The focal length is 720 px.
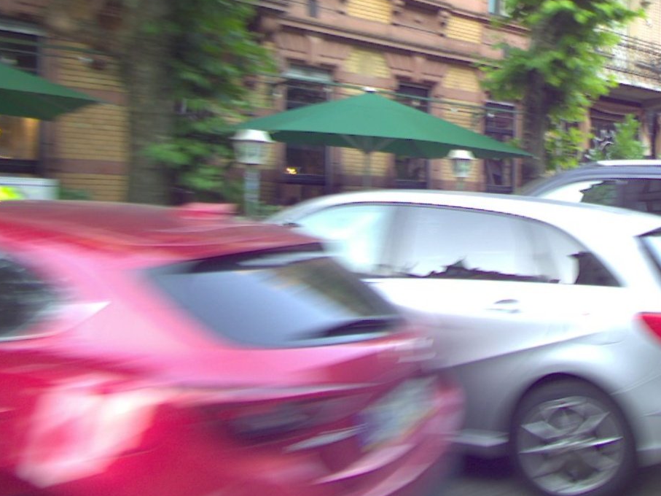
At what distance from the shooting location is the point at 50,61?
11.2 meters

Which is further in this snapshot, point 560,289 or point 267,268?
point 560,289

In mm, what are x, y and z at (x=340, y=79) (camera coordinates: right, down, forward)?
(219, -3016, 13498)

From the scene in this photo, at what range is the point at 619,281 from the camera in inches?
140

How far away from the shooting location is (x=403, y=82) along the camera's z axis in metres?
14.3

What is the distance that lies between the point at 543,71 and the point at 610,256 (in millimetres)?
7914

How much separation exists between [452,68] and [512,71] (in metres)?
3.88

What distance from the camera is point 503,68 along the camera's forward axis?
11040 millimetres

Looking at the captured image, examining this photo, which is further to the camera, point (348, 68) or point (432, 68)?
point (432, 68)

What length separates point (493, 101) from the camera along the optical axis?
617 inches

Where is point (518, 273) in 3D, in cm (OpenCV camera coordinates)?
(101, 14, 377)

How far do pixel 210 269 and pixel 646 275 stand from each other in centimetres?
231

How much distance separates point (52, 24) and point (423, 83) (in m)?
8.19

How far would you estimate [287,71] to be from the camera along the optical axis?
13.1 m

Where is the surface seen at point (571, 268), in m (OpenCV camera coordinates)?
(1.30, 0.11, 3.74)

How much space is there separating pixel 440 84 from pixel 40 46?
7282 millimetres

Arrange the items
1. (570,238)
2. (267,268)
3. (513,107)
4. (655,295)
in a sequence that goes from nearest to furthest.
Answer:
(267,268)
(655,295)
(570,238)
(513,107)

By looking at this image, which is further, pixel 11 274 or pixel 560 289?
pixel 560 289

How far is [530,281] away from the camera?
3.73 m

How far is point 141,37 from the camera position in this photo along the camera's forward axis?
28.2 feet

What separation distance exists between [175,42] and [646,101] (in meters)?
13.4

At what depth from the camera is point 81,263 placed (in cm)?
237

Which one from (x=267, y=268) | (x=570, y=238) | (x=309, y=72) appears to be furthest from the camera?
(x=309, y=72)
